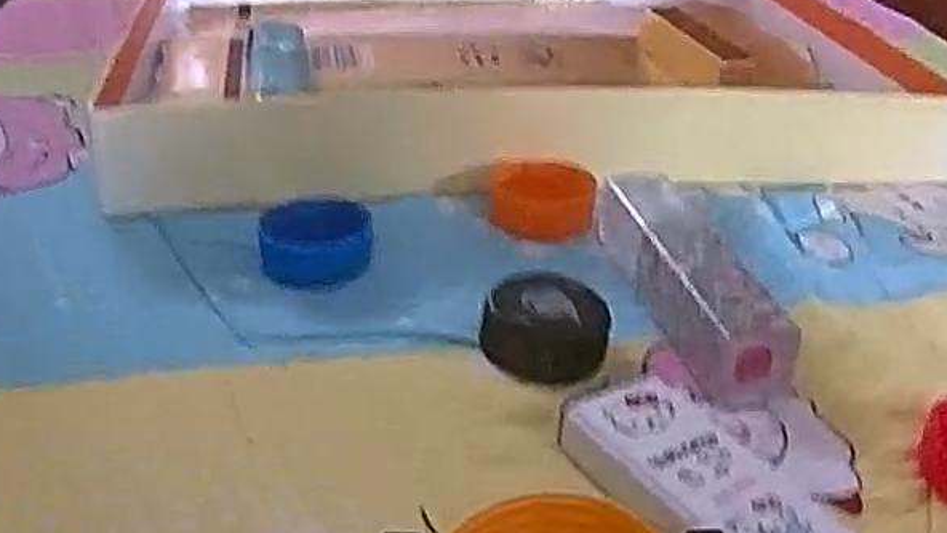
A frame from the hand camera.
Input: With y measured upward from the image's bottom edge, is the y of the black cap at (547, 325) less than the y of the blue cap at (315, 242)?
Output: yes
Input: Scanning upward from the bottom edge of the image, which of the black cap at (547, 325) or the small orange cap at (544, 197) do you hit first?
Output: the black cap
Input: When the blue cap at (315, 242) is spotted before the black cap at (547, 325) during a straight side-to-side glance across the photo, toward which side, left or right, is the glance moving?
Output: right
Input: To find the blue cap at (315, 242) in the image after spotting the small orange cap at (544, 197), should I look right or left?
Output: left
